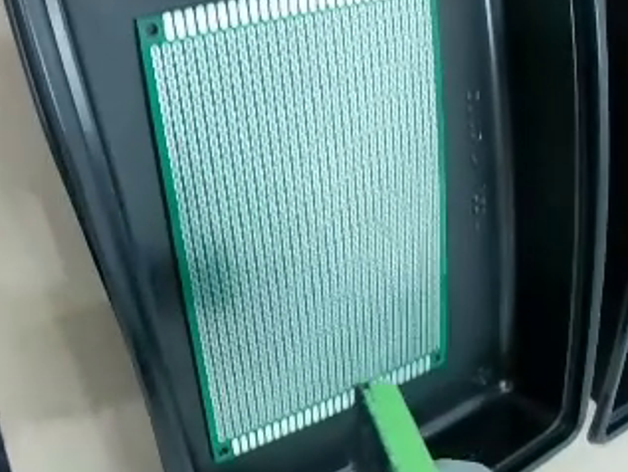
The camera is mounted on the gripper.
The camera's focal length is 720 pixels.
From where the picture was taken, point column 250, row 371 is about 7.3 in away.
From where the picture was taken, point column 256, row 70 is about 6.2 in away.
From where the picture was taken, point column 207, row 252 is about 6.5 in away.
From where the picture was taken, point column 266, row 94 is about 6.3 in away.
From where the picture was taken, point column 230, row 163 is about 6.4 in away.
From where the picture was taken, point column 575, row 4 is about 6.6 in away.
